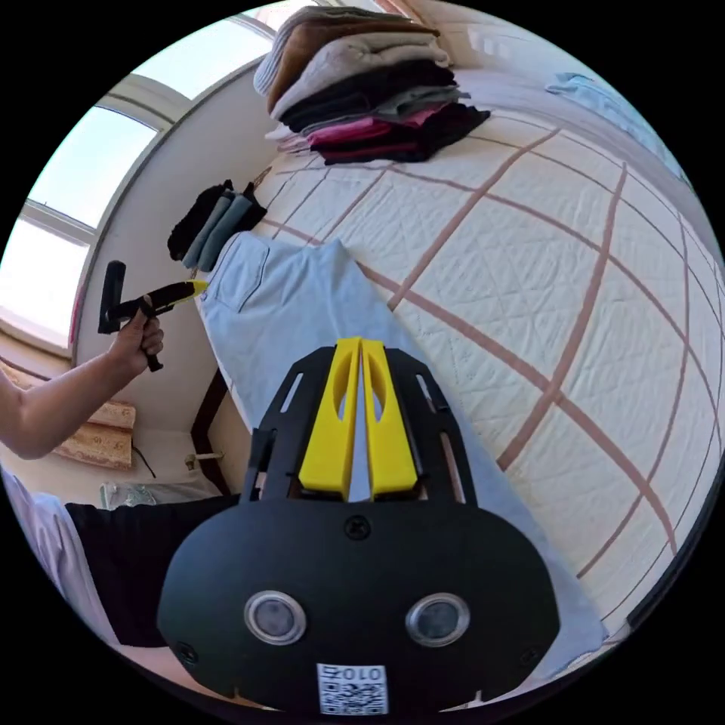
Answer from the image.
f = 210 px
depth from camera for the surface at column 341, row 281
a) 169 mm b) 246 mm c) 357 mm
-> b) 246 mm
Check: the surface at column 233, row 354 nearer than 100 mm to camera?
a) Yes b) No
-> b) No
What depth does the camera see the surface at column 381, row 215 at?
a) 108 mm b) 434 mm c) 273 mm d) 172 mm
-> c) 273 mm
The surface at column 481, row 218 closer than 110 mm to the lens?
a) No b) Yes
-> a) No
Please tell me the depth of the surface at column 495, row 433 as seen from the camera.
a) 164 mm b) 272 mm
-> a) 164 mm
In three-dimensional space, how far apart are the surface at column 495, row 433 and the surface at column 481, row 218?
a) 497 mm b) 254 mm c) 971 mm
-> b) 254 mm
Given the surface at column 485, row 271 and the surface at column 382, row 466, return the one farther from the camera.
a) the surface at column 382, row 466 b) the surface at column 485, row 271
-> b) the surface at column 485, row 271
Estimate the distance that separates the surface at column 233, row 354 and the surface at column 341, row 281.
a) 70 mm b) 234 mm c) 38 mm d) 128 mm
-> b) 234 mm
